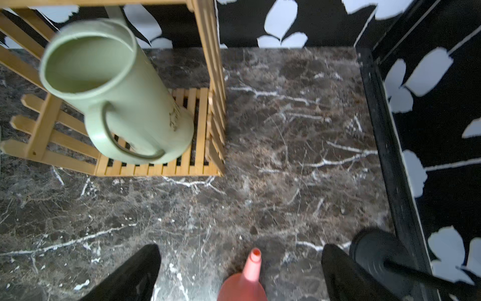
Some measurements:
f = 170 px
**Question:** What planar move lines the claw up with the bamboo shelf rack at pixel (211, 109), no forward motion (cm)?
**Answer:** 4.4 centimeters to the left and 3.0 centimeters up, roughly.

**Question:** What planar move lines the claw up with the pink watering can, no forward motion (cm)?
**Answer:** 0.3 centimeters to the right and 19.1 centimeters down, roughly.

**Question:** if the hand moves 20 centimeters straight ahead, does it still fall short of the pink watering can
Reply YES or NO.
**Answer:** NO

**Question:** Please report the distance between the lens and the bamboo shelf rack. Measure in cm.
**Answer:** I'd estimate 25.9 centimeters.

